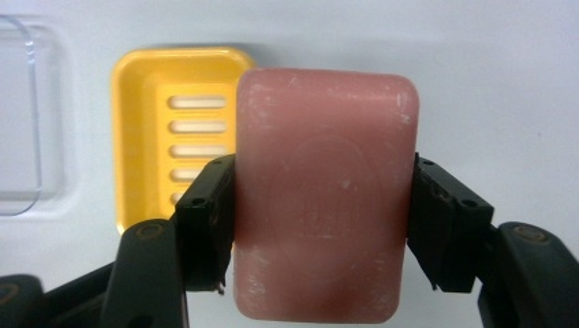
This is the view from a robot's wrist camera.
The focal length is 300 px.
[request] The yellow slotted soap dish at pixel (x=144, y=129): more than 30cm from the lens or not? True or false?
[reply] False.
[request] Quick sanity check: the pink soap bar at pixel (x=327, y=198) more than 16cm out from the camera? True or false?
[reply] False.
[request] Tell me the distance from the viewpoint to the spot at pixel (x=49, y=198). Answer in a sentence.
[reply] The estimated depth of the spot at pixel (x=49, y=198) from the camera is 22.8cm.
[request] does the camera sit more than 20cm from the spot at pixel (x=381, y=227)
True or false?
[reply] False.
